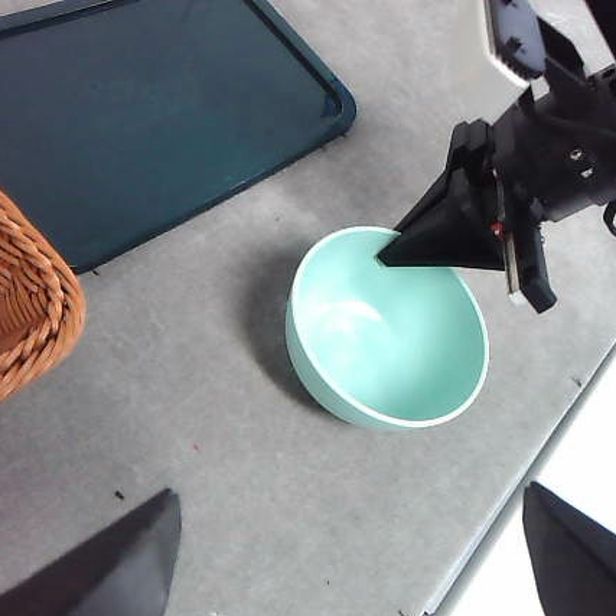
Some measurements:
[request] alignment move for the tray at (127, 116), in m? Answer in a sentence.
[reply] The move is 0.141 m left and 0.063 m up.
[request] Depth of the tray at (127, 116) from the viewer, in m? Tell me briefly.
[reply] Estimated at 0.406 m.
